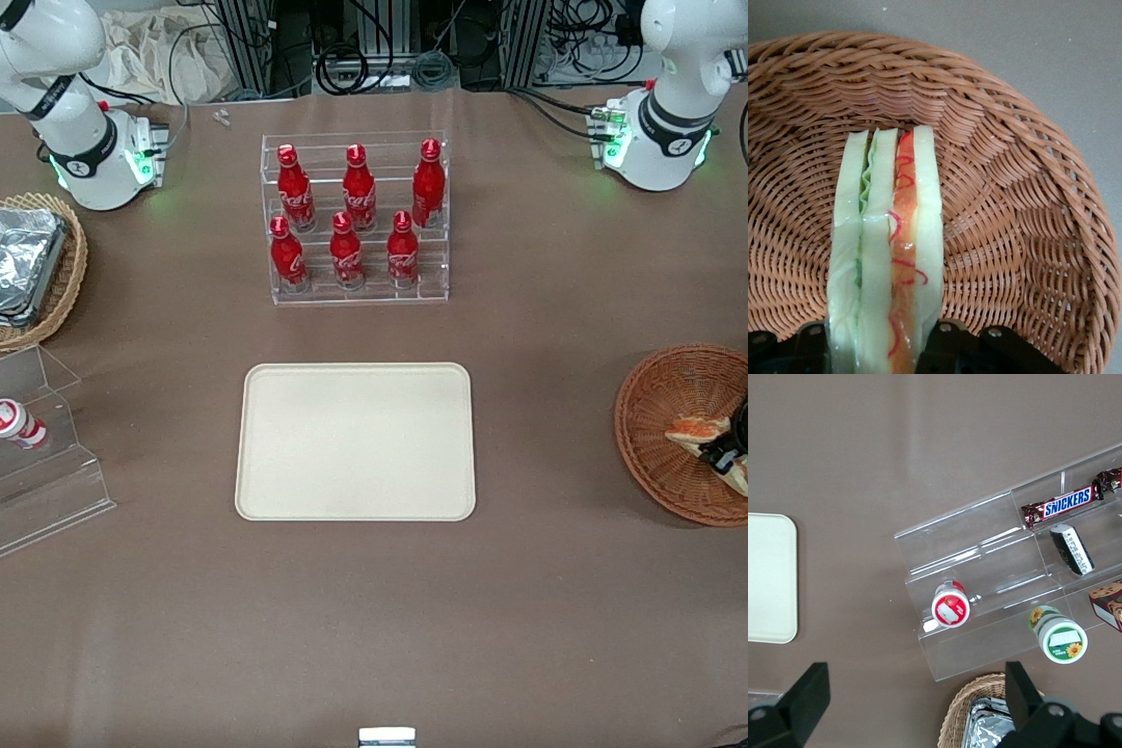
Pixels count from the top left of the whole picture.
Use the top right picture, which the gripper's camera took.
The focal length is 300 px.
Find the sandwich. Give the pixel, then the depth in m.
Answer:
(886, 257), 0.121 m

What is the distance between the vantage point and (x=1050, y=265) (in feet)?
0.609

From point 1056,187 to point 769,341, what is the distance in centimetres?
14.1

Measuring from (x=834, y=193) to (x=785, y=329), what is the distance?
0.108 metres

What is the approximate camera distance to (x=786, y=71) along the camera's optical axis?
14.5 cm

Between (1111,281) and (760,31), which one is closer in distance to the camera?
(1111,281)

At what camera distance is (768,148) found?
0.189 metres

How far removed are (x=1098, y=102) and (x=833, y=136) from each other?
17.2 cm

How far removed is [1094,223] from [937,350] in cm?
10.6

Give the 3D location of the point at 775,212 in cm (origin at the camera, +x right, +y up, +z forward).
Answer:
(-10.4, -1.7, 19.4)

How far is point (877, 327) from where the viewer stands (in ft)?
0.353

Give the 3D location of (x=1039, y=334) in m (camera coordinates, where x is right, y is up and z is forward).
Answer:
(0.068, -0.097, 0.197)

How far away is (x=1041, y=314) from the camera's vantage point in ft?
0.639

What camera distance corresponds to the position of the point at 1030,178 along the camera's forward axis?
16.6 centimetres

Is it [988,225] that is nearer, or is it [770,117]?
[770,117]

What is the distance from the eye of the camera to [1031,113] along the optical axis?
0.144m

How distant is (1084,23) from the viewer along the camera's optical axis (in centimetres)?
19.0

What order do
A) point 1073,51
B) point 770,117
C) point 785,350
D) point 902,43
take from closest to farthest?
point 785,350 < point 902,43 < point 770,117 < point 1073,51
